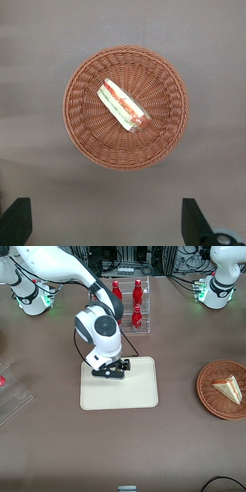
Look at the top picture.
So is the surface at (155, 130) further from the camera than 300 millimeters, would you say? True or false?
True.
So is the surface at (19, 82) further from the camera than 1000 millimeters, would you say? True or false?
False.
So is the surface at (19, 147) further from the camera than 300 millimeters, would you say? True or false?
True.
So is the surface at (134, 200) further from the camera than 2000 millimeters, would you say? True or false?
False.
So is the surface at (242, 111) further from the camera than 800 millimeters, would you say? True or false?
False.
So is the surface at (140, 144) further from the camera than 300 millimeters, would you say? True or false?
True.
